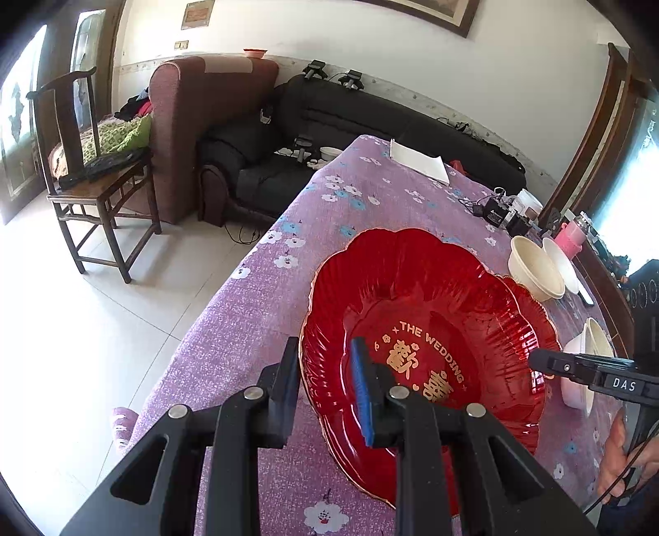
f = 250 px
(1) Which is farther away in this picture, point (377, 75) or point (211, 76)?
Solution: point (377, 75)
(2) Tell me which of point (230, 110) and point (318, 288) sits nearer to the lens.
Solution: point (318, 288)
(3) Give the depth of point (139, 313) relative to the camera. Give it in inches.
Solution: 34.3
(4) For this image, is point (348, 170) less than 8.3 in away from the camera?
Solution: Nope.
